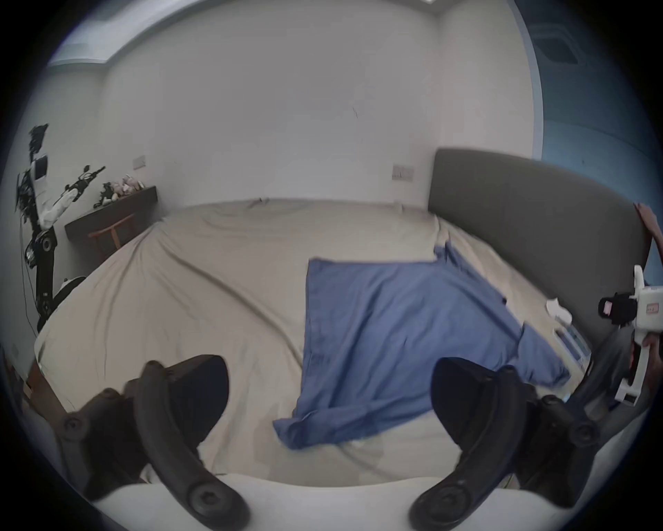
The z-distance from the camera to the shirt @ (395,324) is 0.397 metres.
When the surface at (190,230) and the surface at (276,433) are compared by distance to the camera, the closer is the surface at (276,433).
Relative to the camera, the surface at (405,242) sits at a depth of 0.795 metres.
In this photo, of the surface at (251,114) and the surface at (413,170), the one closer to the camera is the surface at (251,114).
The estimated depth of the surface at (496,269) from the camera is 0.630 metres.
